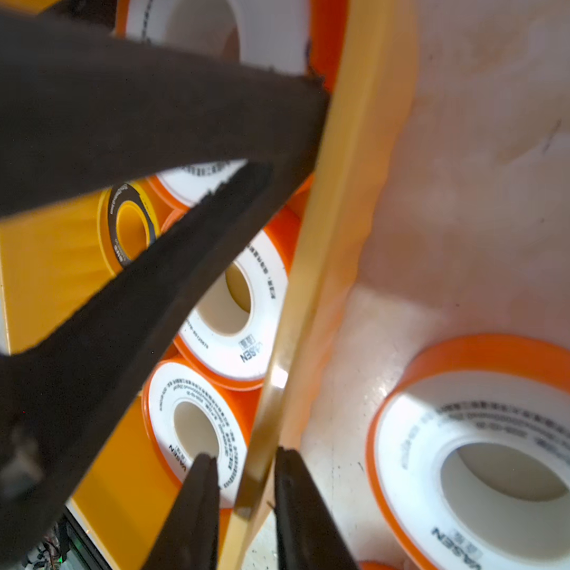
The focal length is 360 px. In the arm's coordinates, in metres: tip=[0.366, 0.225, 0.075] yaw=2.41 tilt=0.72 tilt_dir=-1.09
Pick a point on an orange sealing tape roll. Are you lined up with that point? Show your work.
Orange sealing tape roll: at (224, 341)
Going straight down, the gripper lands at: (253, 471)
Offset right in the picture ≈ -0.042 m
Offset up in the picture ≈ 0.012 m
Picture right, in the arm's axes = (cos(yaw), sin(yaw)) = (cos(2.41), sin(2.41)) = (-0.744, 0.668)
Picture up, in the arm's axes = (-sin(yaw), cos(yaw)) = (-0.668, -0.744)
Move = offset right · picture right + offset up · picture up = -0.042 · (-0.744, 0.668) + 0.012 · (-0.668, -0.744) = (0.023, -0.037) m
Goal = tip + move = (0.366, 0.225) + (0.023, -0.037) = (0.389, 0.188) m
Length of the move = √(0.023² + (-0.037)²) = 0.044 m
Lined up (within 0.02 m)? 0.044 ≥ 0.02, so no
